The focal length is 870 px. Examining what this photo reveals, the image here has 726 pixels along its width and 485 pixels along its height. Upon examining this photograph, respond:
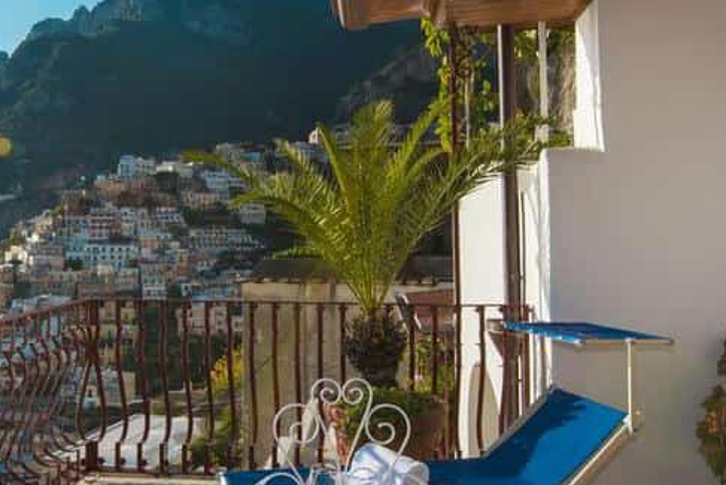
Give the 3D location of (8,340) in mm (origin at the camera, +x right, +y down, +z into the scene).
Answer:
(-1806, 501, 4180)

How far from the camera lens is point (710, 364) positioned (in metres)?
5.31

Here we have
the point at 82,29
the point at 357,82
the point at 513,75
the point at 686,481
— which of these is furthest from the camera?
the point at 82,29

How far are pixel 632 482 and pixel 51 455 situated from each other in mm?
3294

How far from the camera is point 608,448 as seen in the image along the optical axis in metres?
3.81

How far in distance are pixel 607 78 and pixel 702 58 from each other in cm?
50

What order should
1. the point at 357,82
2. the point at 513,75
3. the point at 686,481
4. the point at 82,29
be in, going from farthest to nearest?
the point at 82,29, the point at 357,82, the point at 513,75, the point at 686,481

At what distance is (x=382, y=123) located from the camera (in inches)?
239

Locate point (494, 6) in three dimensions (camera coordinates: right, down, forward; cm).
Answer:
(80, -153, 611)

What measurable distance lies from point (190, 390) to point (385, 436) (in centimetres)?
124

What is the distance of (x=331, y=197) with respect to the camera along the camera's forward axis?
6.02 metres

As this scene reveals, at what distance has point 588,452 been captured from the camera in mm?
3938

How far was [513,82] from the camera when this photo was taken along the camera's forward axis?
752cm

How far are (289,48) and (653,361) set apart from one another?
22400 millimetres

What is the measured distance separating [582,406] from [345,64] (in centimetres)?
2071

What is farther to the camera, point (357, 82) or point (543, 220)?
point (357, 82)

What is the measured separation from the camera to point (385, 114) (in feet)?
20.3

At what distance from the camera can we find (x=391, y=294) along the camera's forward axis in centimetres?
663

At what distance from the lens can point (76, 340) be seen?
510cm

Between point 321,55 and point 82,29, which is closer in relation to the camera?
point 321,55

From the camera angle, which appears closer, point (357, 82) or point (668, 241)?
point (668, 241)

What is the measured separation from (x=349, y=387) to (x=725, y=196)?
2316 mm

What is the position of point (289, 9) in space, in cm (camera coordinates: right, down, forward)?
(-243, -734, 2810)
